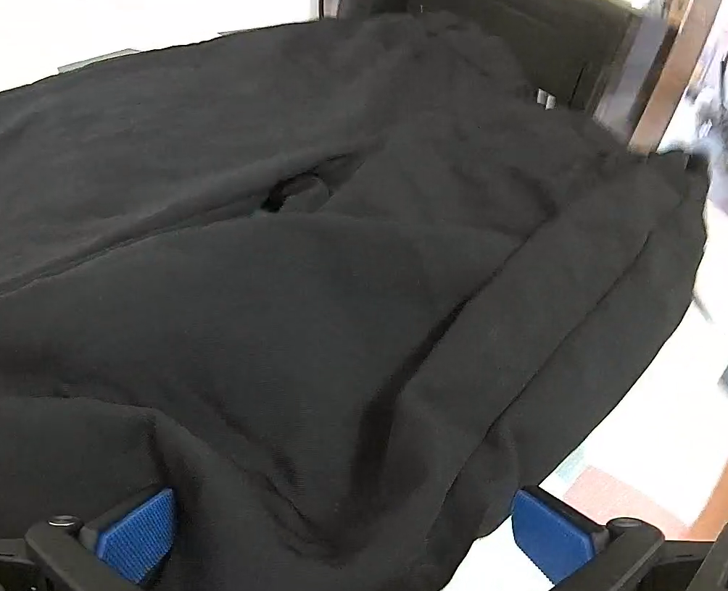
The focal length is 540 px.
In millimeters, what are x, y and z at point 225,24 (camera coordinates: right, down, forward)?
(-156, -318, 559)

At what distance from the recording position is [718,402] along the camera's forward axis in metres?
0.301

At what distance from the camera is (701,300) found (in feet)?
1.263

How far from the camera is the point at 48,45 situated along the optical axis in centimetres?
42.6

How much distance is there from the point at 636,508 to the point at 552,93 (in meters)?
0.518

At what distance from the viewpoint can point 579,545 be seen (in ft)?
0.310

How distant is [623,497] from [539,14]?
0.563m

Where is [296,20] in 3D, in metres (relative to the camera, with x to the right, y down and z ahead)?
(-0.082, -0.352, 0.622)

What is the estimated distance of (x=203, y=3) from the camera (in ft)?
1.716

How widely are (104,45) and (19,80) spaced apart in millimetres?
95

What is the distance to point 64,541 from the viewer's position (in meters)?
0.079

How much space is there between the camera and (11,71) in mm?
413

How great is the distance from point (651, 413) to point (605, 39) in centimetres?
45.4

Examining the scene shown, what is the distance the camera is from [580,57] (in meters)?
0.559

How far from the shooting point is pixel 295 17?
62.0 cm

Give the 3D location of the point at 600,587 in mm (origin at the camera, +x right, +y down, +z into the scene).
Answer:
(37, 43, 69)
